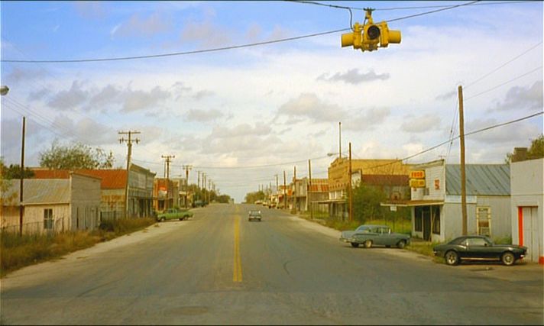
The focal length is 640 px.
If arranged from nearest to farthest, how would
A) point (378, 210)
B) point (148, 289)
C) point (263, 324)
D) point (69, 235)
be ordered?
point (263, 324) → point (148, 289) → point (69, 235) → point (378, 210)

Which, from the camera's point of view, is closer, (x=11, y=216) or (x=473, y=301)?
(x=473, y=301)

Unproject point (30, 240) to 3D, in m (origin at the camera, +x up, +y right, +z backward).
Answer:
(-3.99, -12.47, -33.34)

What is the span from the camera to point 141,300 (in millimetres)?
15352

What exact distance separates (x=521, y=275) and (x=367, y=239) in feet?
54.1

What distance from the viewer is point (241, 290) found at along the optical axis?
17.1 m

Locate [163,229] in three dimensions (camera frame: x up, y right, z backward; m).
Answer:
(-6.48, -10.54, -62.84)

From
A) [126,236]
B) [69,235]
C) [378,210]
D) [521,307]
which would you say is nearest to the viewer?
[521,307]

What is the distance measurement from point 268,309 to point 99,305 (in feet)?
13.1

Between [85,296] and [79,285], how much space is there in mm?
3168

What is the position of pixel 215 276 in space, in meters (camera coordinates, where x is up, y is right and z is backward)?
(-3.69, -1.85, -20.92)

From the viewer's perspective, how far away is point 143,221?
69.1m

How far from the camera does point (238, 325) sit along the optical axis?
11.5m

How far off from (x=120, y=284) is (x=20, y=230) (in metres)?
20.7

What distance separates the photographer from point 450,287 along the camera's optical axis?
1853 cm

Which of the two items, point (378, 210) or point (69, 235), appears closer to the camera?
point (69, 235)

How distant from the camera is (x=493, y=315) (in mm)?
13117

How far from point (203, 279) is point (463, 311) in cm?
888

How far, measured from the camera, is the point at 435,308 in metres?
14.0

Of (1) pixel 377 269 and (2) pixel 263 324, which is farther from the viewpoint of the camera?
(1) pixel 377 269

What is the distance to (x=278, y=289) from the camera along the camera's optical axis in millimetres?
17422

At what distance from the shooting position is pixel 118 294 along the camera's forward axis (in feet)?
54.8

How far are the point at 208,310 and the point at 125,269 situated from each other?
1205 centimetres
